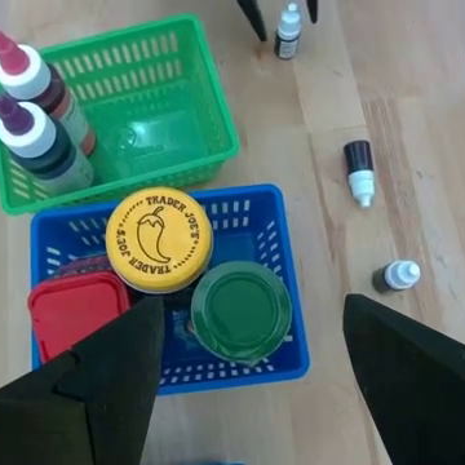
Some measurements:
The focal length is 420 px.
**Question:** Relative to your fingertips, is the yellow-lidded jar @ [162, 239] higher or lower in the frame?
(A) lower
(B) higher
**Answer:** B

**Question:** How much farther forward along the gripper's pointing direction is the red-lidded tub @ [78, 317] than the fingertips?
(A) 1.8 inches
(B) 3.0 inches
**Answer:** B

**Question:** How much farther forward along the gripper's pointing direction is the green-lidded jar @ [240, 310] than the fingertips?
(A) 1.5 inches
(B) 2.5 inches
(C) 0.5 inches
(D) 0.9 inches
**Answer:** B

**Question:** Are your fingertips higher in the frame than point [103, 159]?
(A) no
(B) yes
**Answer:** A

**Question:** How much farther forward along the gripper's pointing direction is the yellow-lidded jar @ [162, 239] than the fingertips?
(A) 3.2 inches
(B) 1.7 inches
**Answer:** A

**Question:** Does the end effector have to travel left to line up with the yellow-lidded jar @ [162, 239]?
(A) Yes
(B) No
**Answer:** A

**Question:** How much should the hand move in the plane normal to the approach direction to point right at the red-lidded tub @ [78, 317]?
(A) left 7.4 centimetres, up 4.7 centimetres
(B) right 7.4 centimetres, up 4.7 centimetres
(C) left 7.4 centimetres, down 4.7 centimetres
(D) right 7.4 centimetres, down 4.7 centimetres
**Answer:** C

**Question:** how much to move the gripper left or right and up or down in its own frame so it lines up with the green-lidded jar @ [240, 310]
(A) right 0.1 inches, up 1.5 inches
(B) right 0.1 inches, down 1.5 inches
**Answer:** B

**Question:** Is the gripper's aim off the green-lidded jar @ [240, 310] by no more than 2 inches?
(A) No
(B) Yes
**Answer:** B

